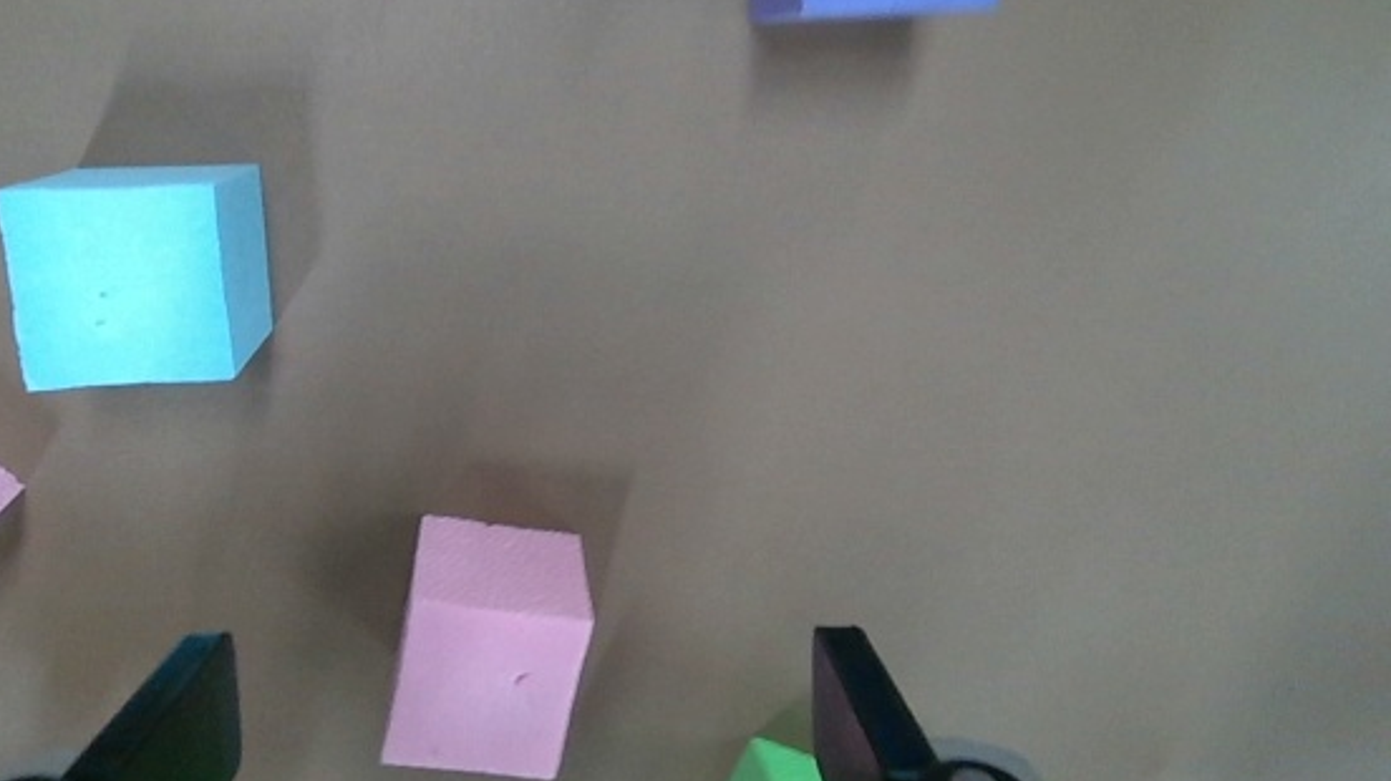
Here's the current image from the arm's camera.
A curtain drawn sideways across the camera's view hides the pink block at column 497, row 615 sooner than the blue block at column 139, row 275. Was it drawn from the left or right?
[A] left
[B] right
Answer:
B
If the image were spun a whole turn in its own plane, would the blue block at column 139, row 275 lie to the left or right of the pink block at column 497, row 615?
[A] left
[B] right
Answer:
A
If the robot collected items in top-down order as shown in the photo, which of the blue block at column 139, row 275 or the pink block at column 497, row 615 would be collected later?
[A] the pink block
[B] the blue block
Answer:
A
